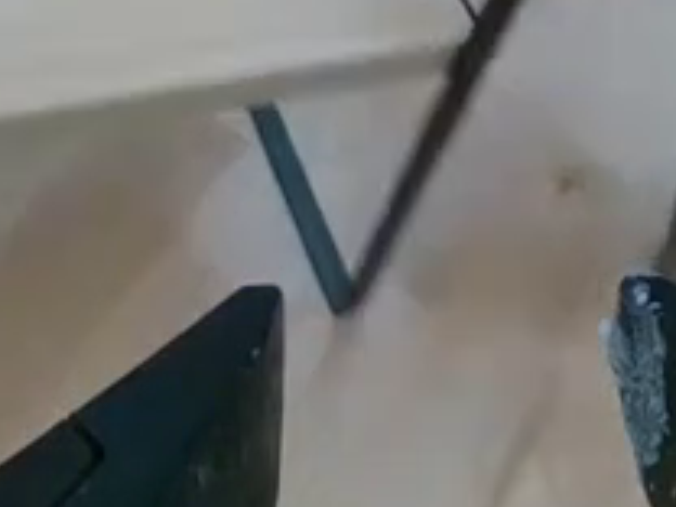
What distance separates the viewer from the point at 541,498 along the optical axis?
0.362 meters

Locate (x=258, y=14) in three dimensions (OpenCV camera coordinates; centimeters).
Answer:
(-1.9, -5.7, 24.7)

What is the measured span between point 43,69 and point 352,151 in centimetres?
20.3

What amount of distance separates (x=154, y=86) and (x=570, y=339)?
21.9cm

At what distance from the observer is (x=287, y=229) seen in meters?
0.393

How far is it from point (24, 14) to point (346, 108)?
8.20 inches

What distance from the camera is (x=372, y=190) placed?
409mm

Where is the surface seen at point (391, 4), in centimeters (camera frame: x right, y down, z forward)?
(1.3, -6.2, 25.8)

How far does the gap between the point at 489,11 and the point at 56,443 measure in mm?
194

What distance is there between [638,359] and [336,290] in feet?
0.930

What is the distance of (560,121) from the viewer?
1.476 ft

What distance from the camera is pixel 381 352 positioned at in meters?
0.376

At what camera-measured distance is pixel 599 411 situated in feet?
1.258

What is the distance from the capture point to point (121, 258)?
37.2 cm

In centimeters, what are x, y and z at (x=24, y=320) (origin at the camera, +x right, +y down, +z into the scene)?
(-10.3, 2.1, 35.2)

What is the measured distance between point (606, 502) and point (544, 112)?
168mm

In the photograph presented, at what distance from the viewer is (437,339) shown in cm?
38.3

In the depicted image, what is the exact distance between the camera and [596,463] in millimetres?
373
